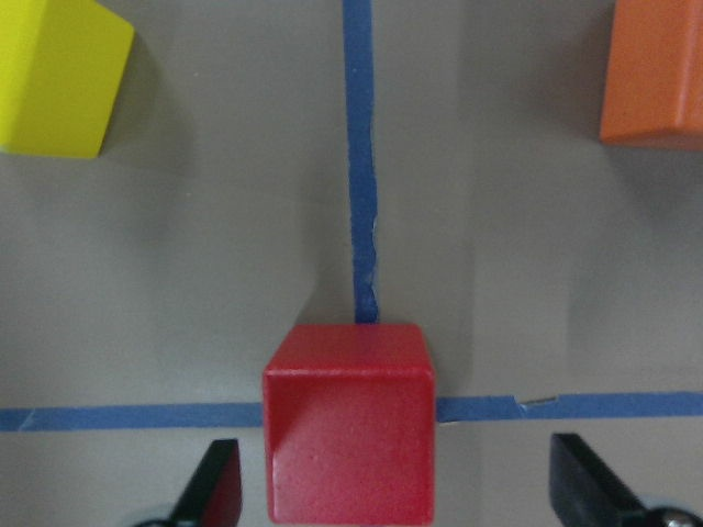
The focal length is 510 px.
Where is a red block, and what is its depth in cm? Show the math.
Position in the image: (349, 389)
Edge pixels: (265, 424), (434, 424)
Span in the image = 434 − 265 = 169 px
True span ≈ 4.8 cm
Depth = focal length × true span / span in the image = 510 × 4.8 / 169 = 14.5 cm
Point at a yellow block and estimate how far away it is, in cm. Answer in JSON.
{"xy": [64, 48], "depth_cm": 14.6}
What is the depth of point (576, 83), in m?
0.17
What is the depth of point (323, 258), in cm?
18.8
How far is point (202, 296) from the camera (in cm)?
19.3
